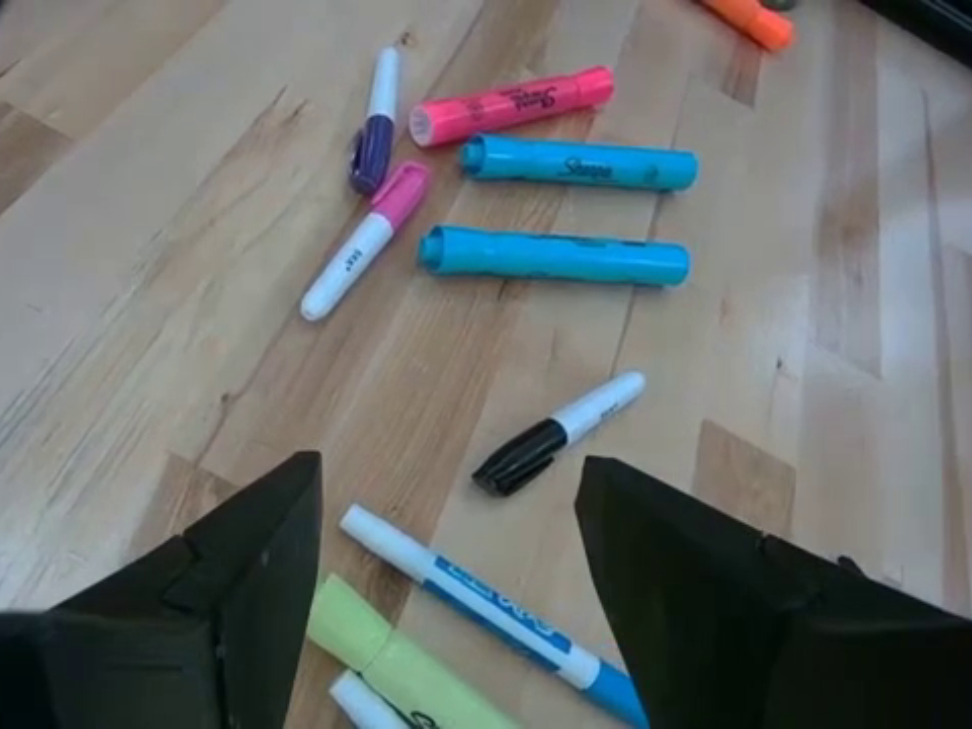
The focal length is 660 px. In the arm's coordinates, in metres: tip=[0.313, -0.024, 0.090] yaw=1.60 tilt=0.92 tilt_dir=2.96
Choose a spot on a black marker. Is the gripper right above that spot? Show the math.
Black marker: pixel (557, 430)
Going straight down, the gripper lands at: (348, 596)
Gap right in the image ~ 0.073 m
Gap up in the image ~ 0.061 m
Image right, in the arm's axes = (cos(yaw), sin(yaw)) = (cos(1.60), sin(1.60)) = (-0.029, 1.000)
Image up, in the arm's axes = (-sin(yaw), cos(yaw)) = (-1.000, -0.029)
Move = gap right * image right + gap up * image up = 0.073 * (-0.029, 1.000) + 0.061 * (-1.000, -0.029) = (-0.063, 0.071) m
Target = tip + move = (0.313, -0.024) + (-0.063, 0.071) = (0.250, 0.047) m
Length of the move = sqrt((-0.063)**2 + 0.071**2) = 0.095 m
Lined up (within 0.02 m)? 0.095 >= 0.02, so no
